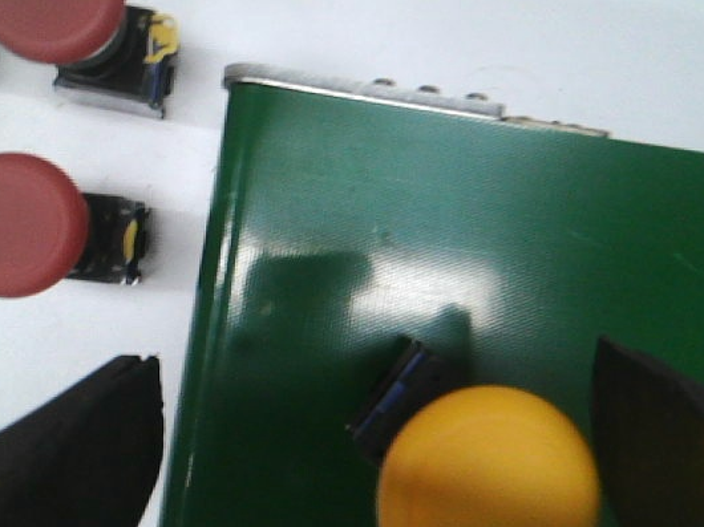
<question>distance from camera to the spot at pixel (189,308)?
[A] 9.9 inches
[B] 2.2 inches
[C] 4.7 inches
[D] 20.7 inches</question>
<answer>A</answer>
<question>In terms of depth, which comes first from the camera: the spot at pixel (567,444) or the spot at pixel (9,213)?
[A] the spot at pixel (9,213)
[B] the spot at pixel (567,444)</question>
<answer>B</answer>
<question>What's the spatial distance between the spot at pixel (9,213) and the spot at pixel (102,446)?
[A] 2.1 inches
[B] 8.0 inches
[C] 1.1 inches
[D] 4.1 inches</question>
<answer>D</answer>
<question>How do the spot at pixel (659,203) and the spot at pixel (549,455) compare, which is closer to the camera?
[A] the spot at pixel (549,455)
[B] the spot at pixel (659,203)</question>
<answer>A</answer>
<question>How far back from the lens is the spot at pixel (137,487)?
[A] 4.2 inches
[B] 8.6 inches
[C] 17.6 inches</question>
<answer>A</answer>
<question>Is the spot at pixel (102,446) in excess of 1.6 inches from the lens?
[A] No
[B] Yes</question>
<answer>B</answer>
